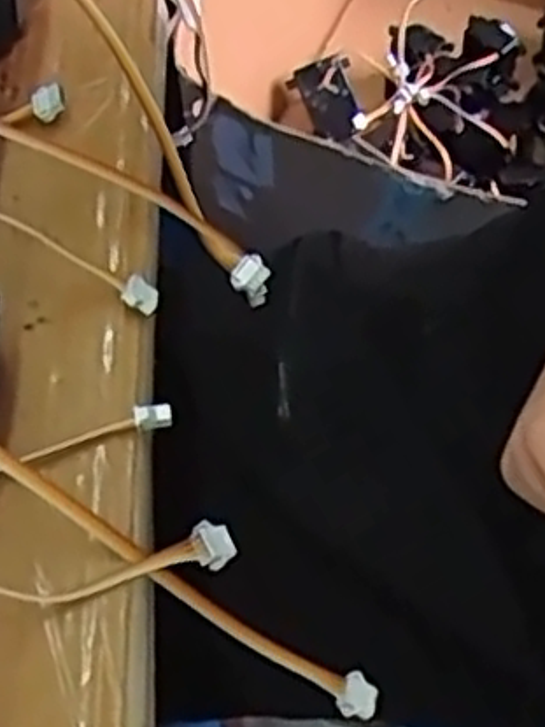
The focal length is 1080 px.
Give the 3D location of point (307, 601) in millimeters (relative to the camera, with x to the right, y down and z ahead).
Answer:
(15, 106, 503)

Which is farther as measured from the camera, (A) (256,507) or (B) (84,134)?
(A) (256,507)

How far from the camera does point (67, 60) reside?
1.483ft

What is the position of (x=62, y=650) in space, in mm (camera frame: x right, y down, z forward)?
(-67, 90, 349)

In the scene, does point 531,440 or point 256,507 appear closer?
point 531,440

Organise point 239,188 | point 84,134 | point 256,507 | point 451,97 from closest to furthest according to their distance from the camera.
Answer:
point 84,134
point 256,507
point 239,188
point 451,97

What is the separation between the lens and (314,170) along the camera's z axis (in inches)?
38.85

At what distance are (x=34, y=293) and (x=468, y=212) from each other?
598 millimetres

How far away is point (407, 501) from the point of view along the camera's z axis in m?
0.510

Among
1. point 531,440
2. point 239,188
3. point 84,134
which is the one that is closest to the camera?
point 531,440

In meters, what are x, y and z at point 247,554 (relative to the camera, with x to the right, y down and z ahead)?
(-0.012, 0.085, 0.494)

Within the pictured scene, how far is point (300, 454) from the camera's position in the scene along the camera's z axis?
1.634ft

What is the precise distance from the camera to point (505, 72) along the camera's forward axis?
125.0cm

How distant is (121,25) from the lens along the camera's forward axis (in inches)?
18.24

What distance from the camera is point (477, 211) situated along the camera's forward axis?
93.0 cm

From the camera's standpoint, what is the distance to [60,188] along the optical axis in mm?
412

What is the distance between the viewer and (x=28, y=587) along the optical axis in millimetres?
367

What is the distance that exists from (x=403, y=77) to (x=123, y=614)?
0.881 meters

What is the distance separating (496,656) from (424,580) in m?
0.045

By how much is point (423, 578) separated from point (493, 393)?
0.091m

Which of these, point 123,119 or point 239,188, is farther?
point 239,188

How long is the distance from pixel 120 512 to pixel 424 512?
0.185 meters
